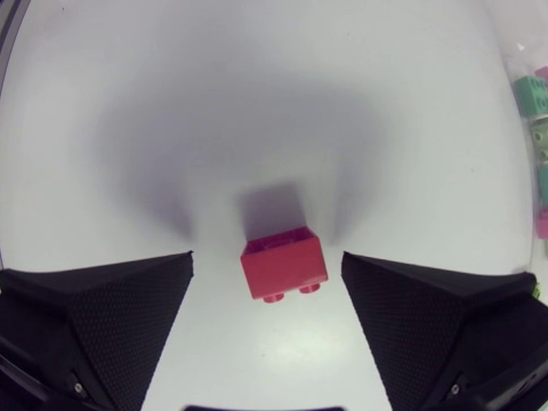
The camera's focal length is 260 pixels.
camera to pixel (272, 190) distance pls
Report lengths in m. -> It's about 0.129 meters away.
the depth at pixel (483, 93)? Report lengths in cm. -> Around 12.8 centimeters.
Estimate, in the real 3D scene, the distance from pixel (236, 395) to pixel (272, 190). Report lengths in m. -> About 0.135 meters.
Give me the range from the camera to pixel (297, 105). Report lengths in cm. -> I'd estimate 12.6 centimeters.
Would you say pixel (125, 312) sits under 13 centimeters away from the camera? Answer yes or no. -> yes
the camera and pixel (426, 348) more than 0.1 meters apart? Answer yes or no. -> no
